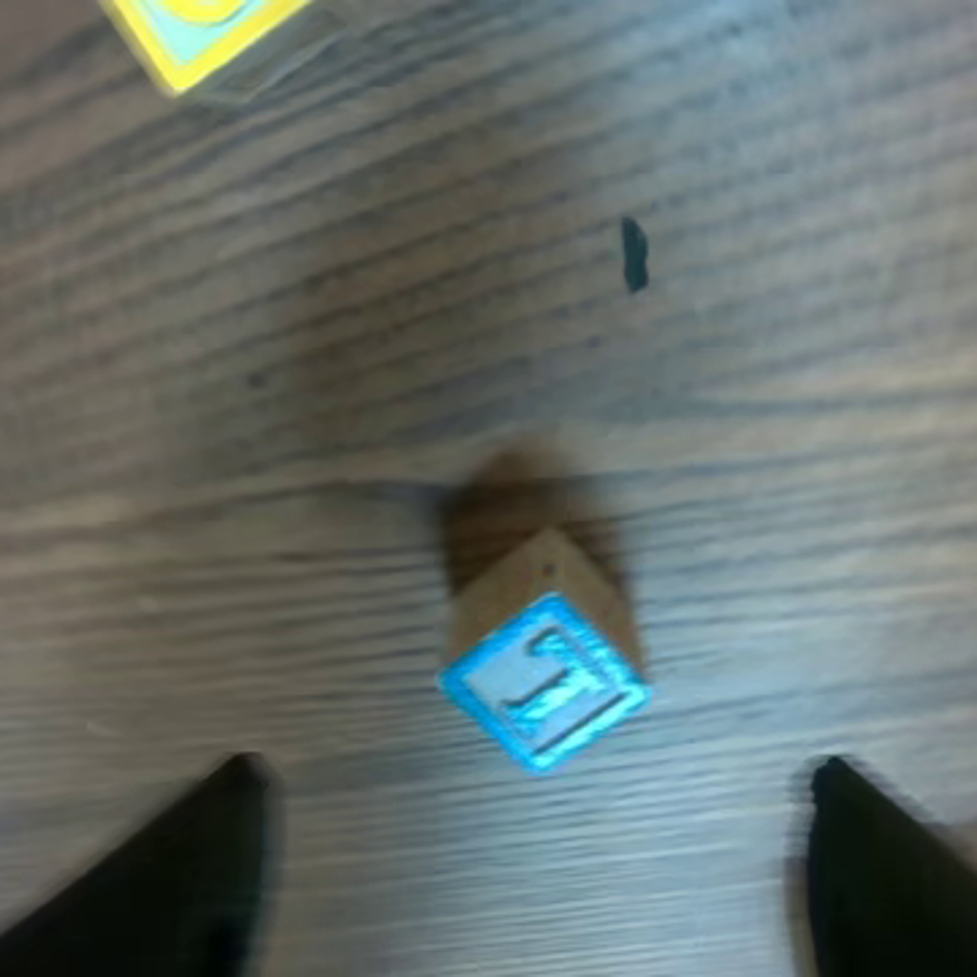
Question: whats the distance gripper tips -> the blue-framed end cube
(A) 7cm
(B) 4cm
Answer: (A)

